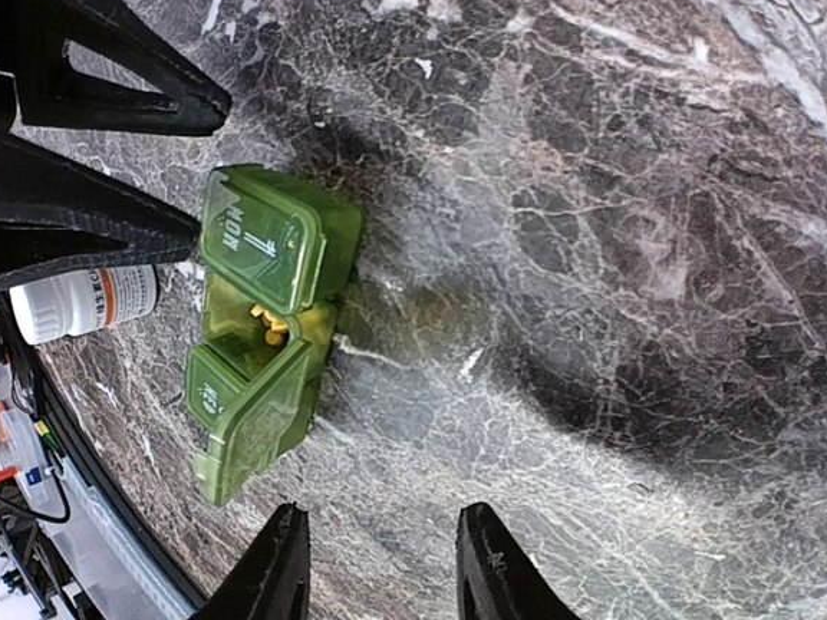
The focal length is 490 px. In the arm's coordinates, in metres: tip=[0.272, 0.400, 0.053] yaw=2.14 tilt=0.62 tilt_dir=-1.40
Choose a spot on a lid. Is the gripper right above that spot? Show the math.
Lid: pixel (262, 240)
Spot straight below the gripper: (465, 442)
Offset right in the image ≈ -0.045 m
Offset up in the image ≈ 0.055 m
Image right, in the arm's axes = (cos(yaw), sin(yaw)) = (cos(2.14), sin(2.14)) = (-0.539, 0.842)
Image up, in the arm's axes = (-sin(yaw), cos(yaw)) = (-0.842, -0.539)
Move = offset right × image right + offset up × image up = -0.045 × (-0.539, 0.842) + 0.055 × (-0.842, -0.539) = (-0.022, -0.068) m
New position = tip + move = (0.272, 0.400) + (-0.022, -0.068) = (0.250, 0.332) m
Distance to move = √((-0.022)² + (-0.068)²) = 0.071 m
Lined up (within 0.02 m)? 0.071 ≥ 0.02, so no
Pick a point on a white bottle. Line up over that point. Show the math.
White bottle: pixel (81, 303)
Spot straight below the gripper: (465, 442)
Offset right in the image ≈ -0.143 m
Offset up in the image ≈ 0.025 m
Image right, in the arm's axes = (cos(yaw), sin(yaw)) = (cos(2.14), sin(2.14)) = (-0.539, 0.842)
Image up, in the arm's axes = (-sin(yaw), cos(yaw)) = (-0.842, -0.539)
Move = offset right × image right + offset up × image up = -0.143 × (-0.539, 0.842) + 0.025 × (-0.842, -0.539) = (0.056, -0.134) m
New position = tip + move = (0.272, 0.400) + (0.056, -0.134) = (0.328, 0.266) m
Distance to move = √(0.056² + (-0.134)²) = 0.145 m
Lined up already (within 0.02 m)? 0.145 ≥ 0.02, so no
